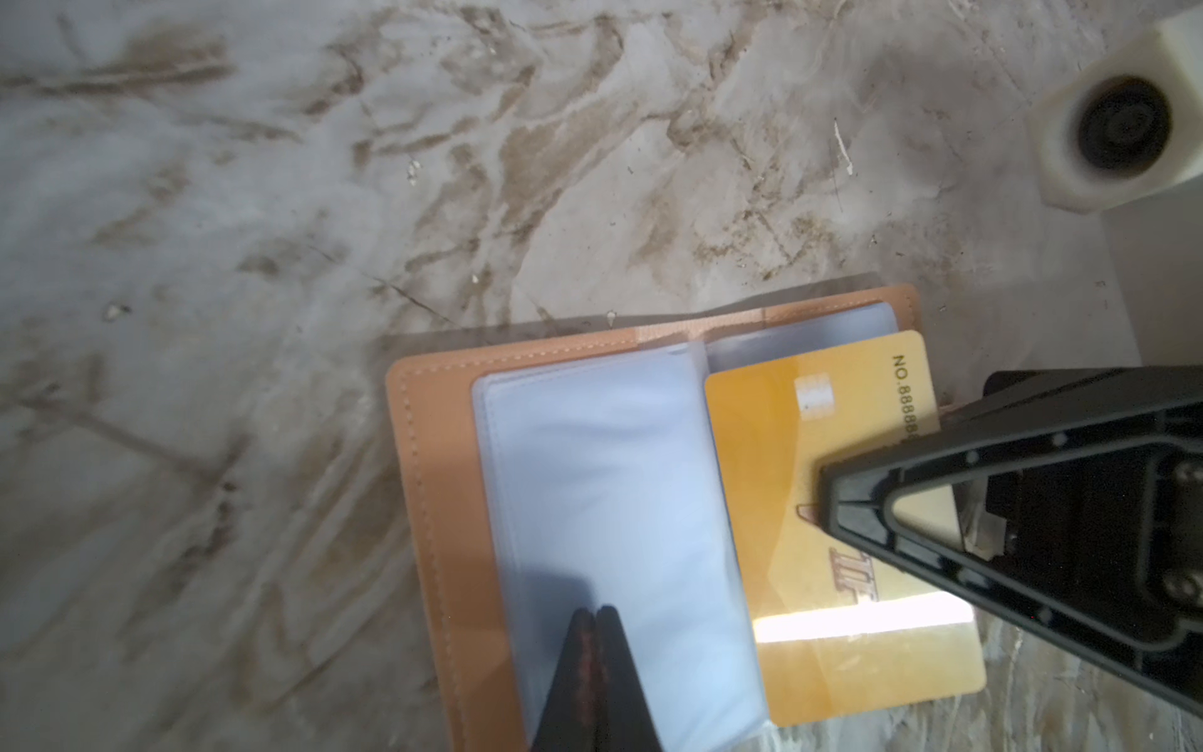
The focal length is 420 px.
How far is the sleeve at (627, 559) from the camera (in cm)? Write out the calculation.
True size ≈ 5.8 cm
Edges: (499, 581), (733, 541)
Size in pixels = √((733 - 499)² + (581 - 541)²) = 237 px
Depth = focal length · true size / size in pixels = 420 · 5.8 / 237 = 10.3 cm
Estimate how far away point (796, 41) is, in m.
0.15
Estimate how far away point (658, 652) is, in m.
0.10
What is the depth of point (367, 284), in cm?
9.7
